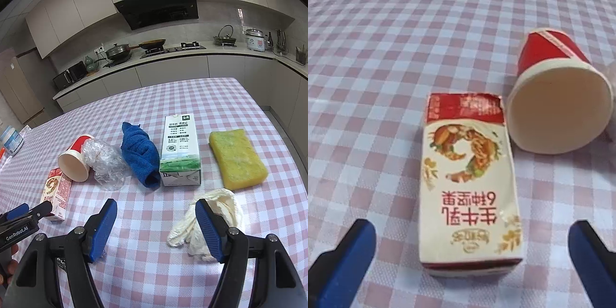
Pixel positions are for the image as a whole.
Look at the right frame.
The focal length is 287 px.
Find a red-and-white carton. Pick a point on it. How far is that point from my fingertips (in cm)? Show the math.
Where the fingertips would meet: at (467, 221), depth ~ 13.1 cm
Red-and-white carton: at (470, 184), depth ~ 14.8 cm
Forward = object depth - fingertip depth = 14.8 - 13.1 = 1.7 cm
Right of the fingertips ~ 0.2 cm
Down from the fingertips ~ -1.5 cm
Distance = sqrt(forward**2 + right**2 + down**2) = sqrt(1.7**2 + 0.2**2 + (-1.5)**2) = 2.3 cm
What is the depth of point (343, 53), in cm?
26.5
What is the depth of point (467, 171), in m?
0.152
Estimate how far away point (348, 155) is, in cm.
19.6
